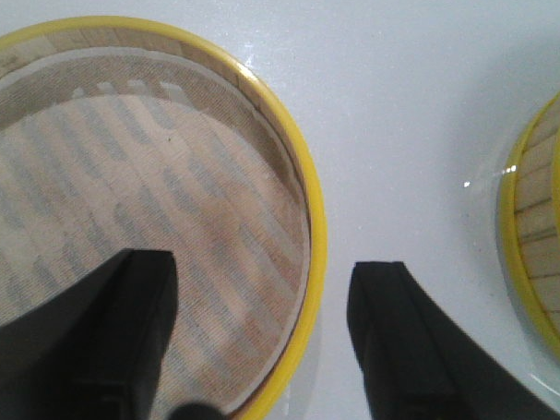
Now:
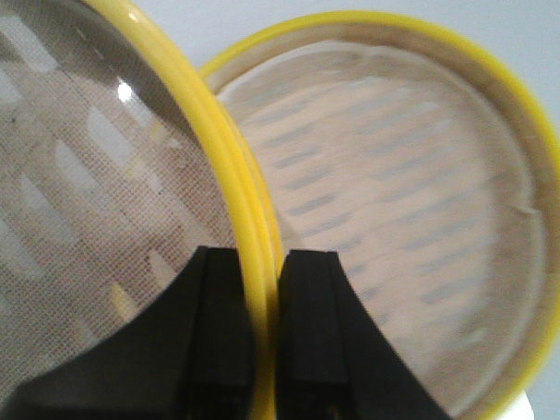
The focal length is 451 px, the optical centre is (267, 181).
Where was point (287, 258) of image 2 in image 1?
on the gripper
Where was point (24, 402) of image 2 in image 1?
on the gripper
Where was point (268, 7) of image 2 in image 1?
out of view
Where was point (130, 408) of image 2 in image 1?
on the gripper
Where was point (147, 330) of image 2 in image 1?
on the gripper
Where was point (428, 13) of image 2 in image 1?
out of view
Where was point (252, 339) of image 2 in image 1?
on the gripper
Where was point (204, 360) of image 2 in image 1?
on the gripper
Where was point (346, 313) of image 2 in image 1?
on the gripper
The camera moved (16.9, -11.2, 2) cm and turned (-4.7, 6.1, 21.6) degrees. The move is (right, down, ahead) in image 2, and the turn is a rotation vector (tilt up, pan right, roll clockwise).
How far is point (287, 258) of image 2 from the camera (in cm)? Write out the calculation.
Same point in image 1: it moves with the camera, so can't triangulate
Depth by eye ≈ 10.8 cm
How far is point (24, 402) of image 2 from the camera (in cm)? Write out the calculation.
Same point in image 1: it moves with the camera, so can't triangulate
Depth by eye ≈ 6.0 cm
